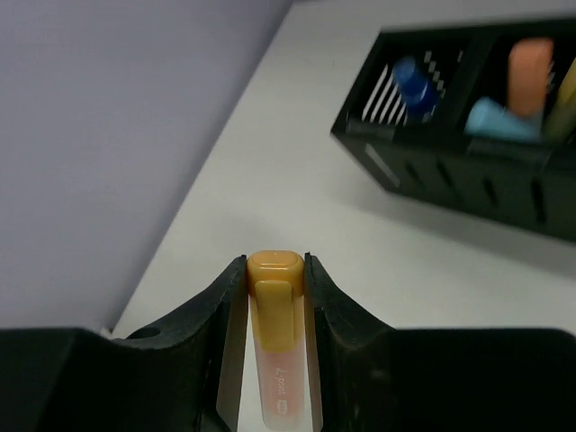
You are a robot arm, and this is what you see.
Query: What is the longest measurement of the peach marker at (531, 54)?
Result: At full length, the peach marker at (531, 54) measures close to 4.9 cm.
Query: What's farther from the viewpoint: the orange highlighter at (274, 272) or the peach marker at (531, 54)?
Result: Of the orange highlighter at (274, 272) and the peach marker at (531, 54), the one with the larger depth is the peach marker.
